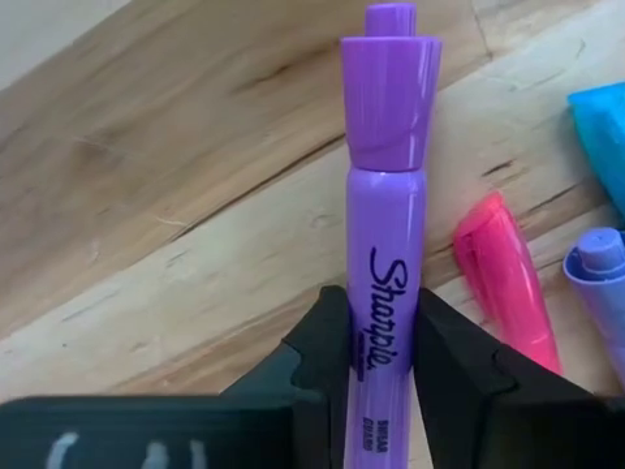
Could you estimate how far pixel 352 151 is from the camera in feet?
0.230

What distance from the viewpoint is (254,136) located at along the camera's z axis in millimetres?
75

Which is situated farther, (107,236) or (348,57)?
(107,236)

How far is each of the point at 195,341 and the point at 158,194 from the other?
0.034m

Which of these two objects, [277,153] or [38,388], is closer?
[277,153]

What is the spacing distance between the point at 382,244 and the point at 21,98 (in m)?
0.066

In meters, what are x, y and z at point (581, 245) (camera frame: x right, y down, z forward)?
(0.053, 0.002, 0.079)

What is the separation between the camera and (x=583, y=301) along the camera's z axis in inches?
3.23

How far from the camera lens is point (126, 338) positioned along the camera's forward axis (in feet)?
0.312

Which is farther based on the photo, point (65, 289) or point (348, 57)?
point (65, 289)

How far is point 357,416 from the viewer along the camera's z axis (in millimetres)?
89

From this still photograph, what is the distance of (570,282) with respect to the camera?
0.264 ft

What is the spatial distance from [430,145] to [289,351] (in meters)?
0.043

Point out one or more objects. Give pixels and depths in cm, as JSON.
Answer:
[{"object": "pink marker", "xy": [503, 279], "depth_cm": 7.9}, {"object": "purple marker", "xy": [383, 248], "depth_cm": 7.4}]

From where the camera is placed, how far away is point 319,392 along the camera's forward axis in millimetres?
58

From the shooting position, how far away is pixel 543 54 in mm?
66

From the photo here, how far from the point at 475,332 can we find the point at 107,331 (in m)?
0.077

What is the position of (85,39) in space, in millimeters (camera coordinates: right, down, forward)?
(-36, -31, 70)
